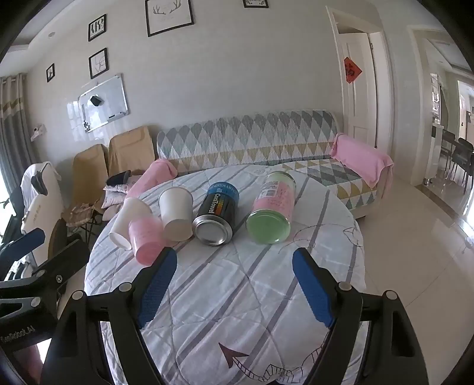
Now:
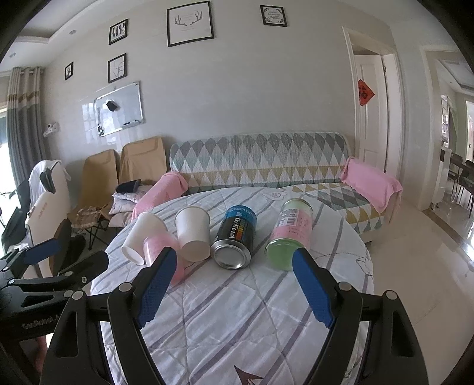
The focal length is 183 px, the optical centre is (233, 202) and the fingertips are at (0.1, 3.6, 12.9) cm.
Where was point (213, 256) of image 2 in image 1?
[196, 234]
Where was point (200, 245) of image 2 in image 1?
[182, 224]
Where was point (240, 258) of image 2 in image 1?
[221, 233]
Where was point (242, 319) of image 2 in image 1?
[225, 295]
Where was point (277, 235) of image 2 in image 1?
[257, 207]
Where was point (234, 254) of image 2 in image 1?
[215, 229]
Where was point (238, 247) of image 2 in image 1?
[219, 221]
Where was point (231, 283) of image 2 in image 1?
[214, 259]
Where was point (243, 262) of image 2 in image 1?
[224, 238]
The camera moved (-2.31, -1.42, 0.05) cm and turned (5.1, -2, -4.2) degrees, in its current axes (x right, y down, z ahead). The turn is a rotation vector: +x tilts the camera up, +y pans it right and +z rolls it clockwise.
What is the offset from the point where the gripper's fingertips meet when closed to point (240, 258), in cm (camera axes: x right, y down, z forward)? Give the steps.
In image 1: (221, 233)
Lens distortion: small
Corrected for the turn = (221, 233) rotated by (-5.1, 2, 4.2) degrees = (224, 249)
Shift in x = 224 - 240 = -16 px
Pixels from centre = 224 - 233 = -9 px
Depth = (focal length * move right - pixels from centre * move ahead) / shift = (183 * (-2.31) - (-9) * 0.05) / (-16) = (-422.73 - (-0.45)) / (-16) = -422.28 / (-16) = 26.4 cm
Right of the camera = (x - centre x) * depth / focal length = (240 - 233) * 26.4 / 183 = 1.0 cm
Down from the camera = (y - centre y) * depth / focal length = (258 - 202) * 26.4 / 183 = 8.1 cm
From the fingertips = (right, down, depth) - fingertips = (1.0, 8.1, 26.4) - (0.1, 3.6, 12.9) = (0.9, 4.5, 13.5) cm
Between the fingers? no
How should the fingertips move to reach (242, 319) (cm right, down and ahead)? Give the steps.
In image 1: (225, 295)
Lens distortion: too large to triangulate
Depth ~ 19.4 cm
Right of the camera ~ 1.1 cm
Down from the camera ~ 14.5 cm
From the fingertips = (right, down, depth) - fingertips = (1.1, 14.5, 19.4) - (0.1, 3.6, 12.9) = (1.0, 10.9, 6.5) cm
Between the fingers? no
